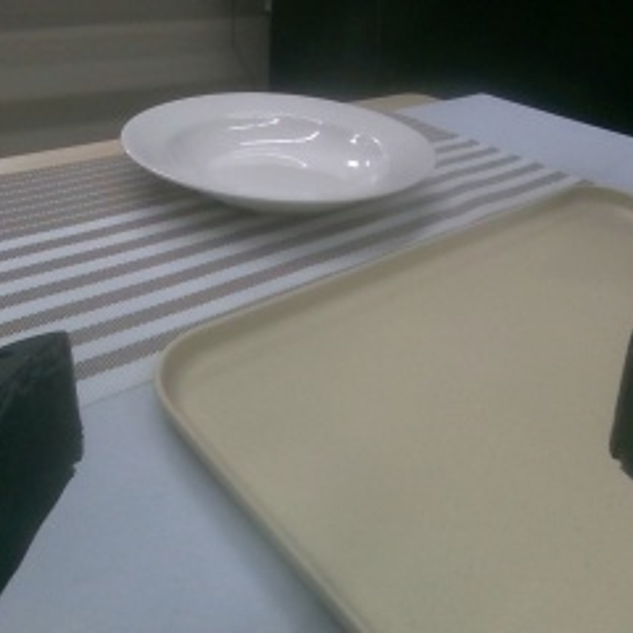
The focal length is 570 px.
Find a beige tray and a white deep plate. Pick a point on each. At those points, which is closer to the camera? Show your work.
Beige tray: at (391, 402), depth ~ 23.3 cm
White deep plate: at (278, 151), depth ~ 44.3 cm
Depths: 23.3 < 44.3
Answer: beige tray
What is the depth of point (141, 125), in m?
0.40
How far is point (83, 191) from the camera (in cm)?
37.9
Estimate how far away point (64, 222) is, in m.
0.34
